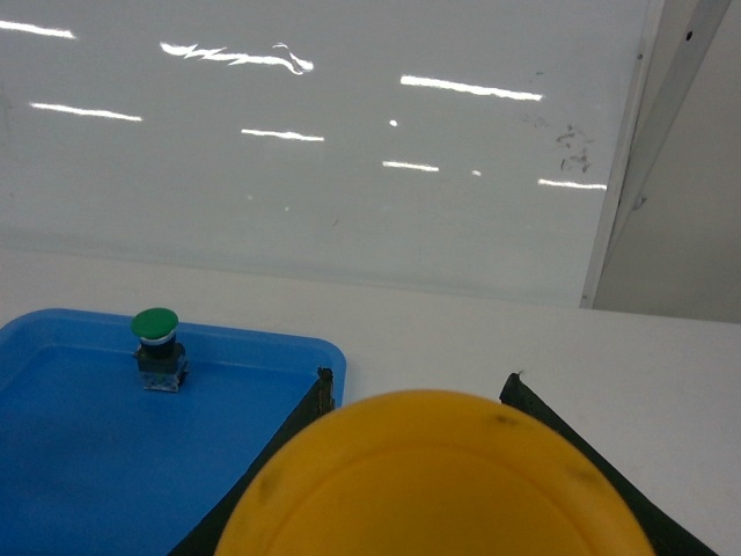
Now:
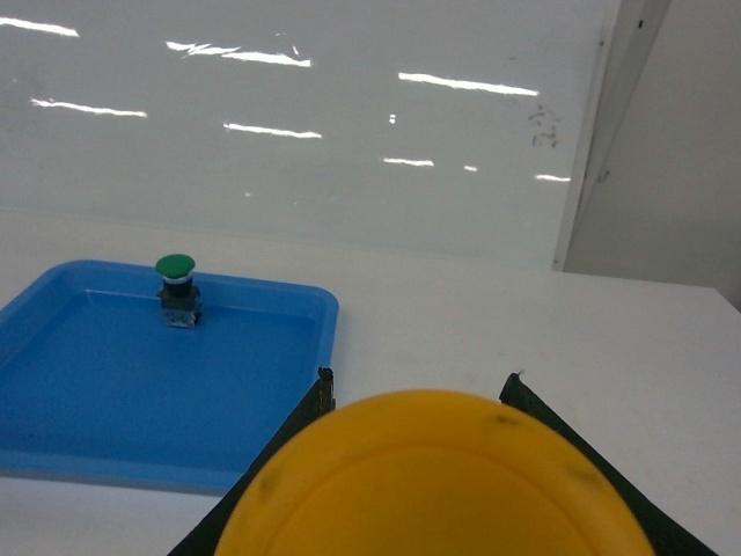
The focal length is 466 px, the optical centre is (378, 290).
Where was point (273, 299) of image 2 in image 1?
[270, 353]
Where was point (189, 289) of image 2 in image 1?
[171, 348]
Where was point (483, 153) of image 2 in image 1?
[505, 178]
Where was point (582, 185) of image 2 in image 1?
[616, 213]
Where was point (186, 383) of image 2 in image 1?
[166, 467]
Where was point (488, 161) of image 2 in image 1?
[510, 185]
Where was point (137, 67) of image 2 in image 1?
[117, 83]
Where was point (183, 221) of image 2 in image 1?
[171, 253]
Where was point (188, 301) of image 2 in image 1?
[169, 363]
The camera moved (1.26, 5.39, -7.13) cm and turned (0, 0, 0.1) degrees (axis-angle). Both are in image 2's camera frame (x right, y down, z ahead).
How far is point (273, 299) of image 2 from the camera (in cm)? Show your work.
Same point in image 1: (270, 353)
Lens distortion: small
Without the rotation = (270, 353) rotated by (0, 0, -0.1) degrees = (270, 353)
Shift in y = 353 − 299 = 54 px
Pixels from centre = 353 − 290 = 63 px
Depth = (focal length × move down − pixels from centre × move ahead) ÷ shift = (466 × 5.39 − 63 × (-7.13)) ÷ 54 = (2511.74 − (-449.19)) ÷ 54 = 2960.93 ÷ 54 = 54.8 cm
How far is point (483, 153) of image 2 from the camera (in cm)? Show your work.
Same point in image 1: (505, 178)
Lens distortion: small
Without the rotation = (505, 178) rotated by (0, 0, -0.1) degrees = (505, 178)
Shift in y = 178 − 153 = 25 px
Pixels from centre = 178 − 290 = -112 px
Depth = (focal length × move down − pixels from centre × move ahead) ÷ shift = (466 × 5.39 − (-112) × (-7.13)) ÷ 25 = (2511.74 − 798.56) ÷ 25 = 1713.18 ÷ 25 = 68.5 cm
